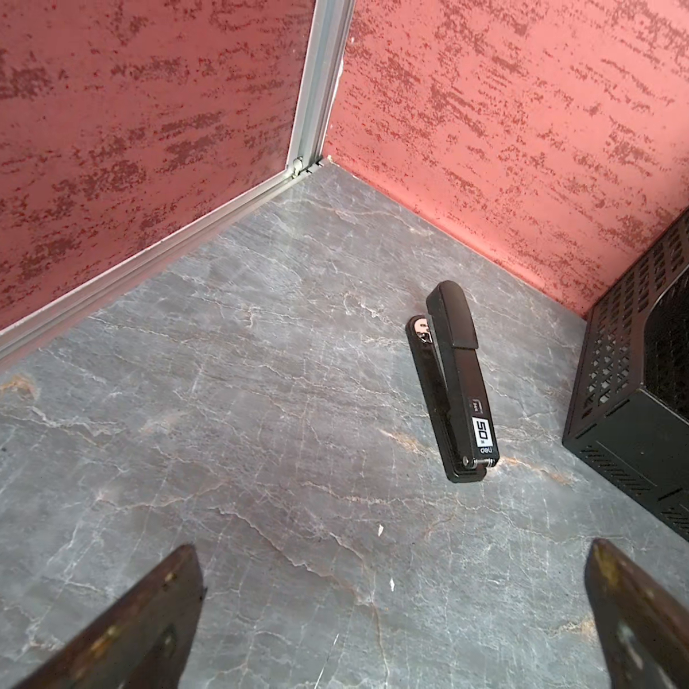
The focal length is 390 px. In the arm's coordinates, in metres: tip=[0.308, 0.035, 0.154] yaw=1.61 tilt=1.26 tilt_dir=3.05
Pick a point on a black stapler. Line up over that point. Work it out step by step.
Black stapler: at (440, 333)
Where the gripper would land: (283, 649)
Error right in the image ~ 0.082 m
Error up in the image ~ 0.192 m
Image right, in the arm's axes = (cos(yaw), sin(yaw)) = (cos(1.61), sin(1.61)) = (-0.039, 0.999)
Image up, in the arm's axes = (-sin(yaw), cos(yaw)) = (-0.999, -0.039)
Move = error right * image right + error up * image up = 0.082 * (-0.039, 0.999) + 0.192 * (-0.999, -0.039) = (-0.195, 0.074) m
Target = tip + move = (0.308, 0.035) + (-0.195, 0.074) = (0.113, 0.109) m
Length of the move = sqrt((-0.195)**2 + 0.074**2) = 0.209 m
Lined up to begin with (within 0.02 m)? 0.209 >= 0.02, so no
